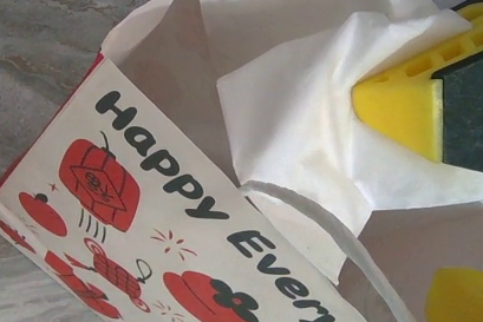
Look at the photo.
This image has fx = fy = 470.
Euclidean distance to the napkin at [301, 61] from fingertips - 0.114 m
